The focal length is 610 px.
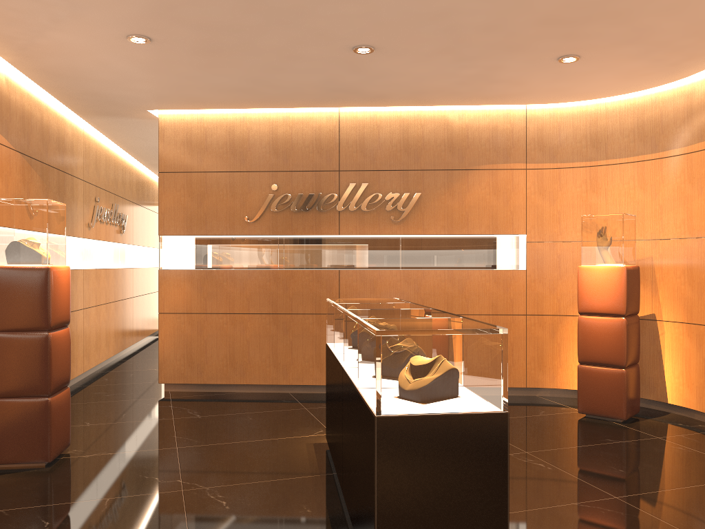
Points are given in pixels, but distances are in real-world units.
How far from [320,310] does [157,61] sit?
3186 millimetres

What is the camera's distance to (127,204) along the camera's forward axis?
404 inches

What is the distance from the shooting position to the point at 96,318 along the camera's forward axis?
8503mm

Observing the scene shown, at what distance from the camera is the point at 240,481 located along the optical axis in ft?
14.0

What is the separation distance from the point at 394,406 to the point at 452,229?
4577 mm

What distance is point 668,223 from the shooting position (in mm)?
6189

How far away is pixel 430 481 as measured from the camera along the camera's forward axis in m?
2.68

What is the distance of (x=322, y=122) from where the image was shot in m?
7.11

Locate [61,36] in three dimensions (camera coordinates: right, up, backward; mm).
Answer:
(-2294, 1800, -4815)

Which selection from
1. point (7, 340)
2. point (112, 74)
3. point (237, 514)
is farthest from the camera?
point (112, 74)

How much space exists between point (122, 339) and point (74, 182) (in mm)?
3271

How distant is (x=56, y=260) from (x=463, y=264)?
13.9ft

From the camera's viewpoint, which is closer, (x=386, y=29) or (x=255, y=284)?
(x=386, y=29)

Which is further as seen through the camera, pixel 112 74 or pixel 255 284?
pixel 255 284

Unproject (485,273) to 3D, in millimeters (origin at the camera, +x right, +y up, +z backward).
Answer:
(1520, -107, -7000)

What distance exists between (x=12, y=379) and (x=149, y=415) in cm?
183

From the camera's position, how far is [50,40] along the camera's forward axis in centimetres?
490

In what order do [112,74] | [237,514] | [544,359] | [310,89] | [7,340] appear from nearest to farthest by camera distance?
[237,514]
[7,340]
[112,74]
[310,89]
[544,359]

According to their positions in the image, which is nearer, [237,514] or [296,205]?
[237,514]

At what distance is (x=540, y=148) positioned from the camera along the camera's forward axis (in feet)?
22.8

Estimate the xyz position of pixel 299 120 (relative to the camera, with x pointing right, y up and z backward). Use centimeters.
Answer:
(-62, 168, -713)

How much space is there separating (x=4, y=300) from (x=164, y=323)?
2781 mm

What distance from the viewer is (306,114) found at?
712cm
